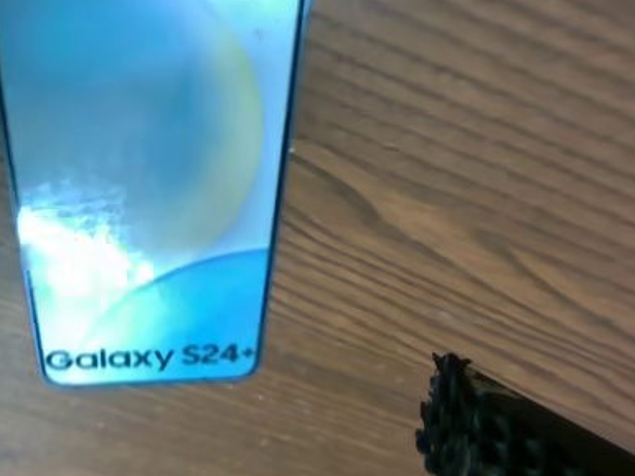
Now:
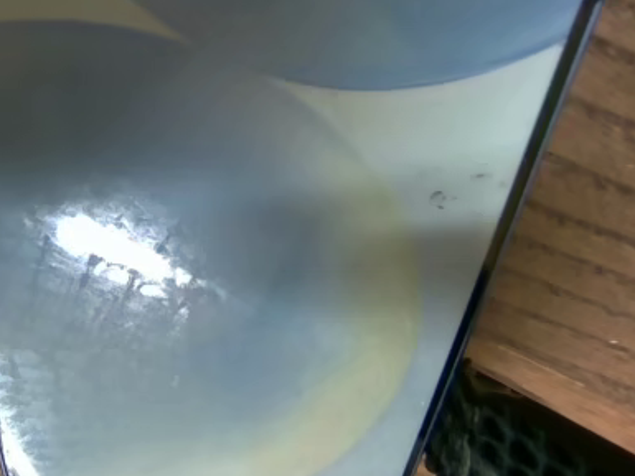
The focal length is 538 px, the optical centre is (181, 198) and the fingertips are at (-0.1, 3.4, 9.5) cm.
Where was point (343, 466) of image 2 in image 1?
[236, 229]
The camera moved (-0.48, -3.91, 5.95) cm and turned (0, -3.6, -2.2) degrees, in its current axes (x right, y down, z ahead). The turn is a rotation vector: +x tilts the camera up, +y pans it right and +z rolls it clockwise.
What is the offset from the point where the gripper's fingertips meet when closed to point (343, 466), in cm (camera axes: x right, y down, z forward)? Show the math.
Match in image 1: (236, 229)
Lens distortion: small
Corrected for the turn = (236, 229) rotated by (0, 3.6, 2.2) degrees = (269, 232)
Parallax in y = 232 − 466 = -234 px
Pixels from centre = 232 − 198 = 34 px
Depth = (focal length × move down − pixels from centre × move ahead) / parallax = (538 × (-3.91) − 34 × 5.95) / (-234) = (-2103.58 − 202.3) / (-234) = -2305.88 / (-234) = 9.9 cm
Right of the camera = (x − centre x) × depth / focal length = (343 − 181) × 9.9 / 538 = 3.0 cm
Down from the camera = (y − centre y) × depth / focal length = (466 − 198) × 9.9 / 538 = 4.9 cm
From the fingertips = (right, down, depth) − fingertips = (3.0, 4.9, 9.9) − (-0.1, 3.4, 9.5) = (3.1, 1.5, 0.4) cm
Between the fingers? maybe
